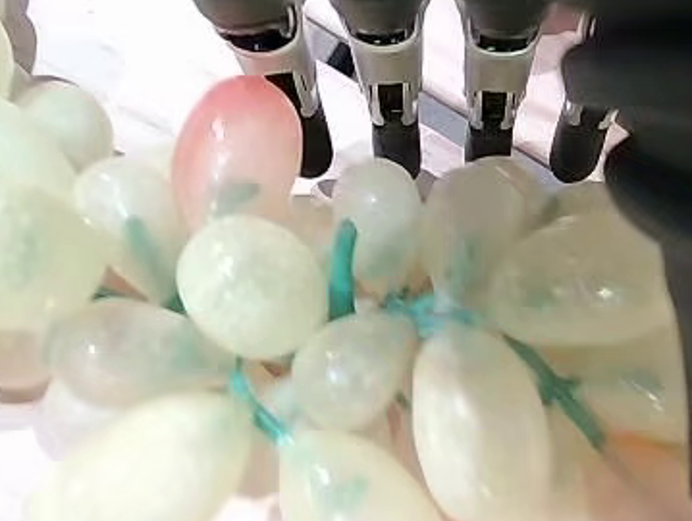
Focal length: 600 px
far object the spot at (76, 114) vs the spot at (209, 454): the spot at (76, 114)
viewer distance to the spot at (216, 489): 11.2 centimetres
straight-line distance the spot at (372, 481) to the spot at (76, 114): 10.6 centimetres
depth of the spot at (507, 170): 12.2 centimetres
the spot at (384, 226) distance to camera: 11.6 centimetres
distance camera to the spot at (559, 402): 10.5 centimetres
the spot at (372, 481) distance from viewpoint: 10.2 centimetres
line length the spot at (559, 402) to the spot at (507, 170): 4.8 centimetres
